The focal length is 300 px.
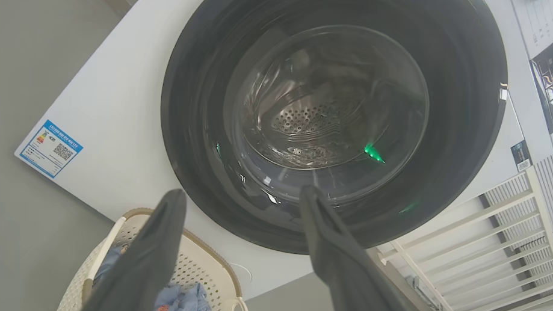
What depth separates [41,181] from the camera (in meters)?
0.505

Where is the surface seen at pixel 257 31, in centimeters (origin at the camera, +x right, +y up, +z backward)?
(-2.3, 15.7, -37.8)

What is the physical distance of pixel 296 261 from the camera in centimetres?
65.2

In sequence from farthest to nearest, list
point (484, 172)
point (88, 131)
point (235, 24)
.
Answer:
point (484, 172), point (88, 131), point (235, 24)

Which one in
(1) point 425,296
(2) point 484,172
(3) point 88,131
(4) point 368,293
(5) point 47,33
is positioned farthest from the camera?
(1) point 425,296

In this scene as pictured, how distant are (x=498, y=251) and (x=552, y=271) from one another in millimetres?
542

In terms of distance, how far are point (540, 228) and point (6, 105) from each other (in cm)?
260.0

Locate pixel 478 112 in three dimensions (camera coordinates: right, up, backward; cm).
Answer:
(27.5, 5.9, -42.0)

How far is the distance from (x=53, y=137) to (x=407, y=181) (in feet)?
1.929

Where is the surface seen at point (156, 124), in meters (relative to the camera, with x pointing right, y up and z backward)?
(-0.186, 0.049, -0.449)

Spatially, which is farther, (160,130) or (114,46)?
(160,130)

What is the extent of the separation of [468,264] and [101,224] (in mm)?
2373

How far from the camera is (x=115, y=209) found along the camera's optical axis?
21.45 inches

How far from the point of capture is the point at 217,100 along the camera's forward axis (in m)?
0.423

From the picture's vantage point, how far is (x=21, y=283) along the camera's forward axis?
397 millimetres

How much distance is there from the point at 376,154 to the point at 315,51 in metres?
0.208

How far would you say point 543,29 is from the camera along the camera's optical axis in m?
0.411

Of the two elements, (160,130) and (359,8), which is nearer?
(359,8)

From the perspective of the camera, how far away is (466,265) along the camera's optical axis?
83.53 inches

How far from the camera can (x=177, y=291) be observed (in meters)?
0.584

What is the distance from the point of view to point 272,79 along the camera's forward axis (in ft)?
1.491

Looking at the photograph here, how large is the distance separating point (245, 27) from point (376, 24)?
0.543 feet
